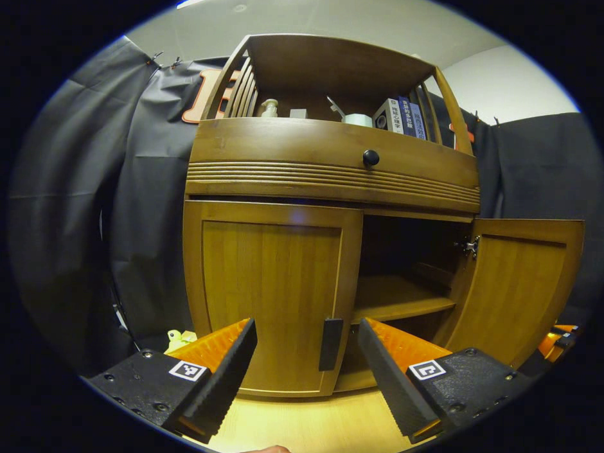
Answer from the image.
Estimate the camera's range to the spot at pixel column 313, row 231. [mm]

288

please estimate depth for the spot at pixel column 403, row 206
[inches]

11.7

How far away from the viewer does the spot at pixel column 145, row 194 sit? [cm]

48.7

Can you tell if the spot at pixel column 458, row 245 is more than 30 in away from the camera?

No.

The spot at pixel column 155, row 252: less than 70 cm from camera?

Yes.

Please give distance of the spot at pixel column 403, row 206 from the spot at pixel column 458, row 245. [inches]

7.8

